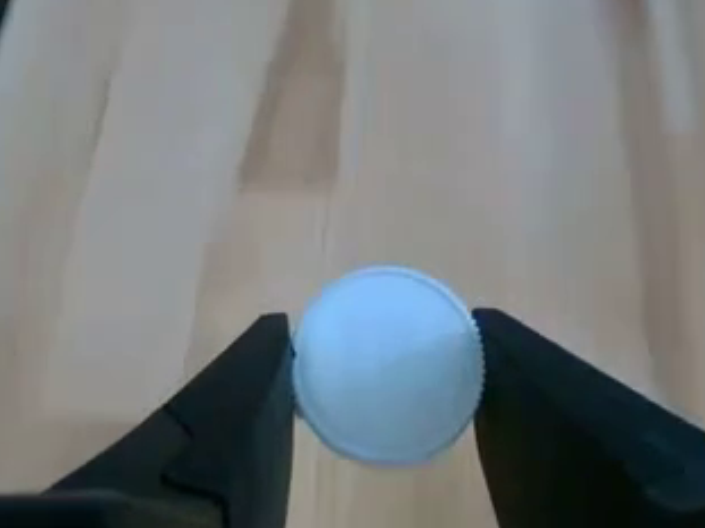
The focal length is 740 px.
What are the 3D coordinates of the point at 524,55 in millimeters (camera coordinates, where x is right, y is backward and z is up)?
(54, -230, 66)

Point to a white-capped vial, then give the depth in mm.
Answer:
[386,363], 100 mm

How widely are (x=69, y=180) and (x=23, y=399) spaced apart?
72mm

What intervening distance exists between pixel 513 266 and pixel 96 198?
0.429 feet

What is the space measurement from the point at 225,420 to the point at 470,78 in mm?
181

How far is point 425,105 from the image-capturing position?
228 millimetres

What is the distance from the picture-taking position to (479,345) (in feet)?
0.320

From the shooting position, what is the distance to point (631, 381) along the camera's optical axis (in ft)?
0.616

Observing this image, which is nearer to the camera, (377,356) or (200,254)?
(377,356)

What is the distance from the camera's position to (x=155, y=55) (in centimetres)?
25.2

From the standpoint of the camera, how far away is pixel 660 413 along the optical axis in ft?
0.248

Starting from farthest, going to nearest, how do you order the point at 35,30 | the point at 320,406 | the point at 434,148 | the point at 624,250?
the point at 35,30 → the point at 434,148 → the point at 624,250 → the point at 320,406

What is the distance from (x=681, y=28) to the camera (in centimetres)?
22.5

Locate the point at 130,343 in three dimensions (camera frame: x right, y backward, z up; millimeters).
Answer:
(-64, -210, -23)

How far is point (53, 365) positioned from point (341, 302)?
0.457 feet

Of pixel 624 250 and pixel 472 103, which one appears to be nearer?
pixel 624 250

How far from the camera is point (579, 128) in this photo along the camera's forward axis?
217 mm

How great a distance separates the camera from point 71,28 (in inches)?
10.36
